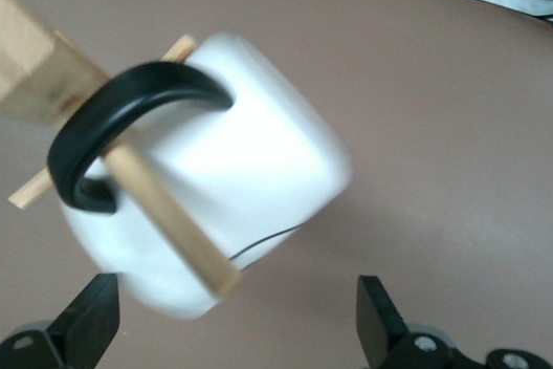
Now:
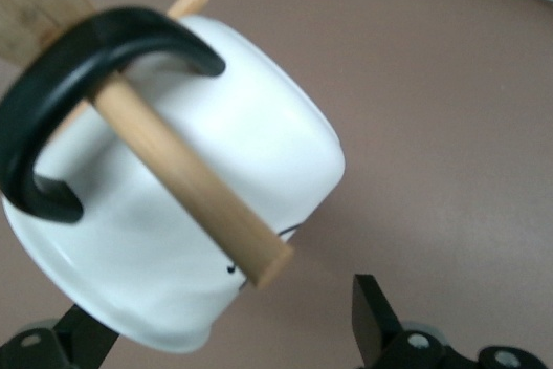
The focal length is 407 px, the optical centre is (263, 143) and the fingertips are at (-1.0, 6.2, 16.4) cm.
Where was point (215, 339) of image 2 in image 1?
[216, 323]
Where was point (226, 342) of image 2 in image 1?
[229, 329]
